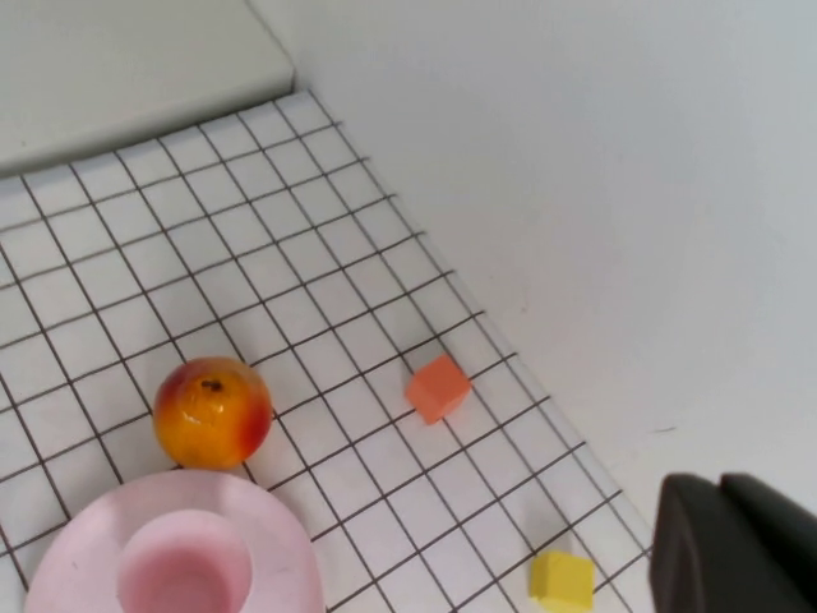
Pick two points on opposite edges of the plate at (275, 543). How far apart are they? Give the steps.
True size ≈ 17.2 cm
Edge pixels: (55, 541), (309, 541)
Size in the image = 309 - 55 = 254 px
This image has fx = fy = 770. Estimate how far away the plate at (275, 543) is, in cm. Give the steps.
Distance = focal length * true size / size in the image = 770 * 17.2 / 254 = 52.1 cm
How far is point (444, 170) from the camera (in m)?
0.660
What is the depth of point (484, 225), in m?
0.647
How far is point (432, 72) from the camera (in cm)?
61.6
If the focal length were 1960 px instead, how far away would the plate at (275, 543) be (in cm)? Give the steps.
Distance = focal length * true size / size in the image = 1960 * 17.2 / 254 = 132.7 cm
